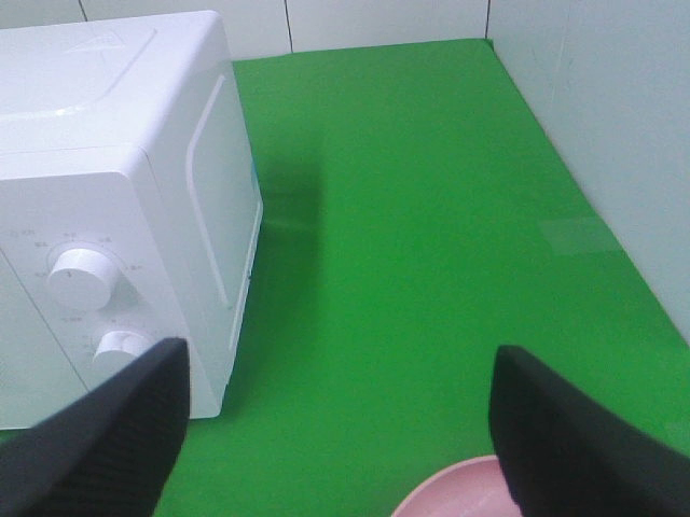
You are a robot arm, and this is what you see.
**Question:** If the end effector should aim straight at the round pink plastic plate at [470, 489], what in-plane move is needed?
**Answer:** right: 9.2 cm, down: 22.9 cm

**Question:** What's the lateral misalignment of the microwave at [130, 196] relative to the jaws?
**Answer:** left: 11.4 cm

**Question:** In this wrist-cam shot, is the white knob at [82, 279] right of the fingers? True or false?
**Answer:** false

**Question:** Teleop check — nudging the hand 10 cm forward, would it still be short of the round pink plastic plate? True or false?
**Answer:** true

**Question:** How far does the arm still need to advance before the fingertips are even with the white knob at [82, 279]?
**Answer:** 18.7 cm

